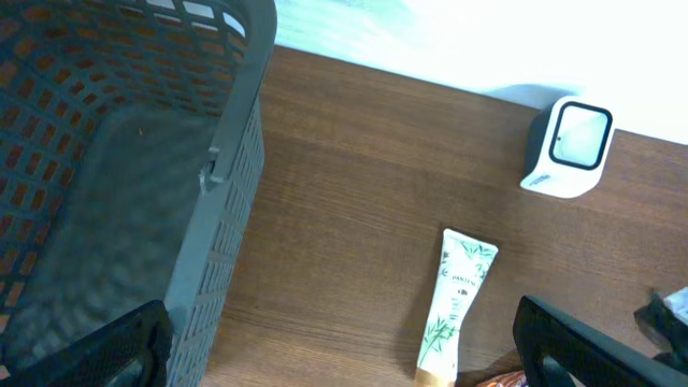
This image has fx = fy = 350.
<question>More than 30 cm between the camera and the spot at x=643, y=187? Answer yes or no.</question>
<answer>yes</answer>
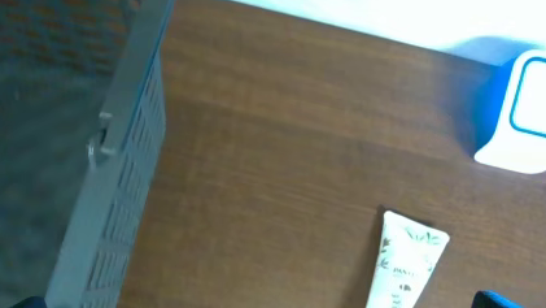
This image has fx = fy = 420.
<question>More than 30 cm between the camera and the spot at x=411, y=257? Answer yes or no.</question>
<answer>yes</answer>
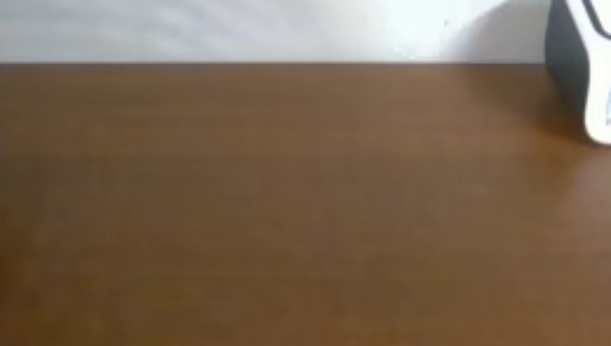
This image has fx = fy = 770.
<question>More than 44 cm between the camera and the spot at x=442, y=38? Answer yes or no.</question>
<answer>yes</answer>
